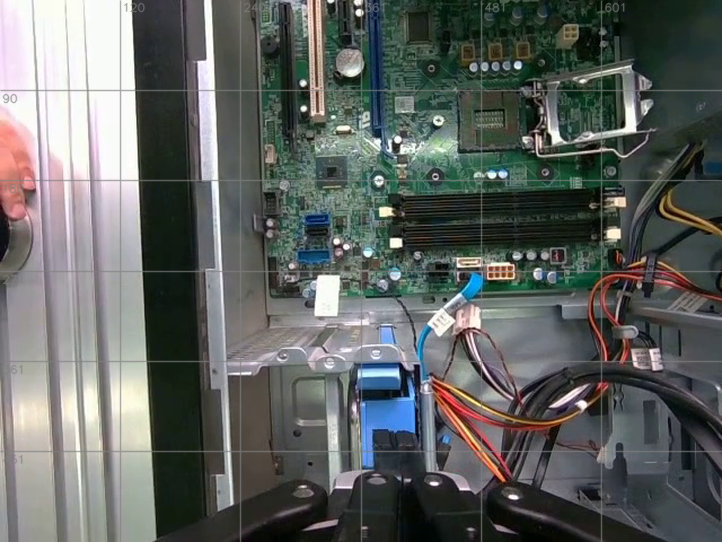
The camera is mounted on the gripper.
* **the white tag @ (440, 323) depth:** 26 cm
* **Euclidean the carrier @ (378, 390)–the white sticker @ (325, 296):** 9 cm
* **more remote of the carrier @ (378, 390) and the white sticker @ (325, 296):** The white sticker
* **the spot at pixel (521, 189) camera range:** 30 cm
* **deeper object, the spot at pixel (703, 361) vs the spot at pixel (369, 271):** The spot at pixel (369, 271)
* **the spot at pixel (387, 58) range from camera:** 31 cm
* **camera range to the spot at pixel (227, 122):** 25 cm
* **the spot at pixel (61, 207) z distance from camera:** 34 cm
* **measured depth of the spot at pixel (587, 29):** 30 cm
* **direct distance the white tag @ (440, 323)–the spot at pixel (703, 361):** 14 cm
